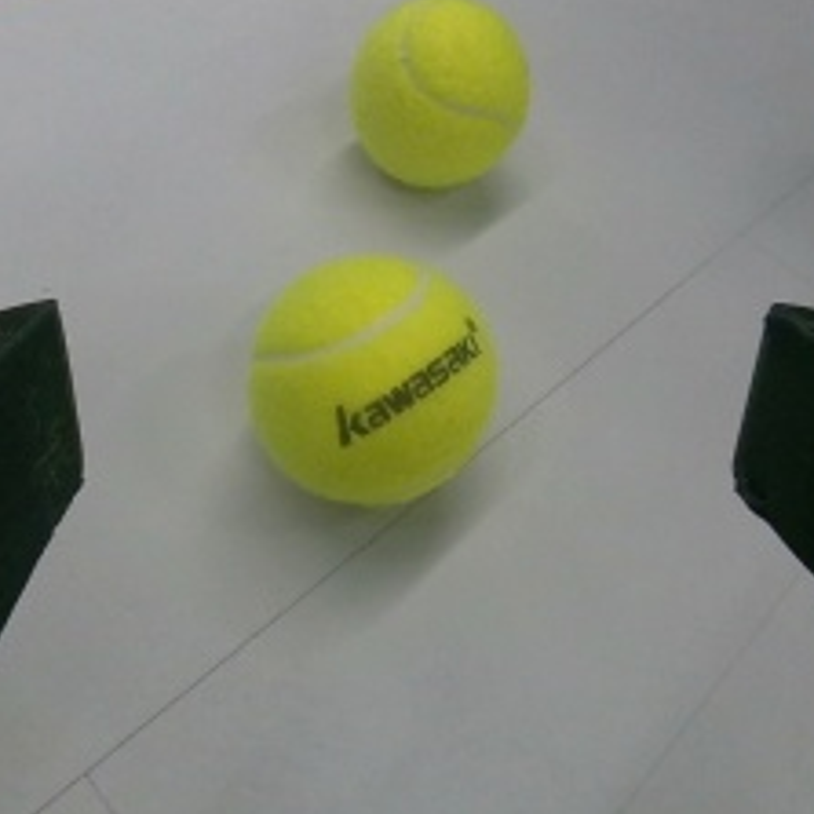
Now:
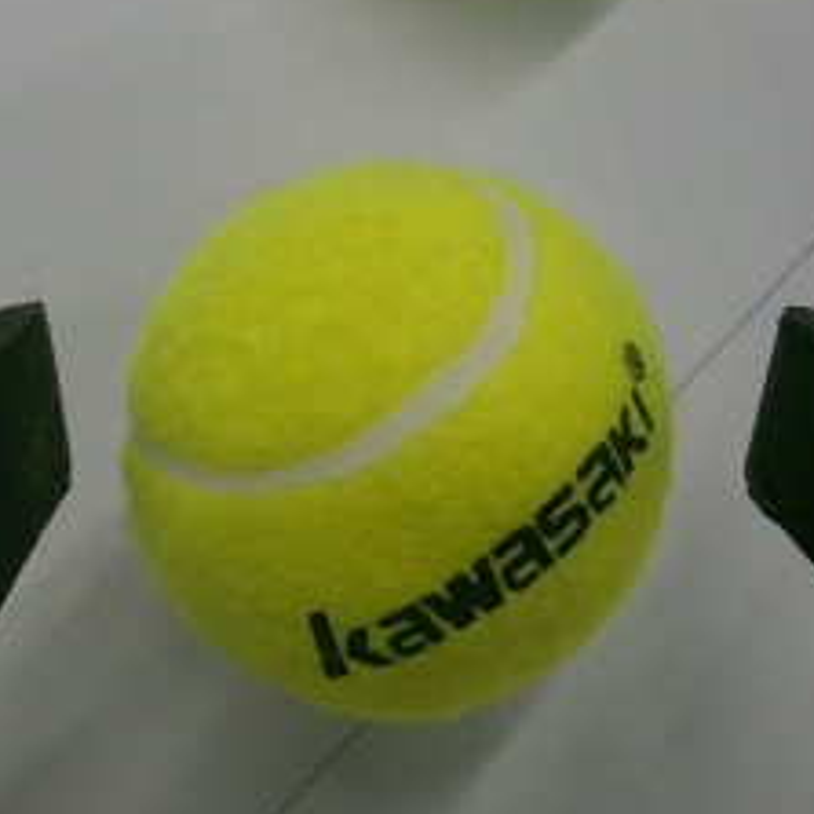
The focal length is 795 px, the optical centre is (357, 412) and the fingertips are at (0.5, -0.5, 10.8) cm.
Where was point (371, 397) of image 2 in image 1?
[363, 318]
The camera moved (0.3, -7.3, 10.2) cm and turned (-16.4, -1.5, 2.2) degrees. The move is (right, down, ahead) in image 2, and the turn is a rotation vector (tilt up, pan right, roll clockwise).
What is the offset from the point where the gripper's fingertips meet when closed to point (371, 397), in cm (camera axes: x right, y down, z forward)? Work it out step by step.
Same point in image 1: (363, 318)
Lens distortion: small
Corrected for the turn = (363, 318) rotated by (16.4, 1.5, -2.2) degrees = (377, 72)
Shift in y = 72 − 397 = -325 px
Pixels from centre = 72 − 412 = -340 px
Depth = (focal length × move down − pixels from centre × move ahead) ÷ shift = (795 × (-7.3) − (-340) × 10.2) ÷ (-325) = (-5803.5 − (-3468)) ÷ (-325) = -2335.5 ÷ (-325) = 7.2 cm
Right of the camera = (x − centre x) × depth ÷ focal length = (371 − 357) × 7.2 ÷ 795 = 0.1 cm
Down from the camera = (y − centre y) × depth ÷ focal length = (397 − 412) × 7.2 ÷ 795 = -0.1 cm
From the fingertips = (right, down, depth) − fingertips = (0.1, -0.1, 7.2) − (0.5, -0.5, 10.8) = (-0.4, 0.4, -3.6) cm
Is that point where the fingertips would close? maybe
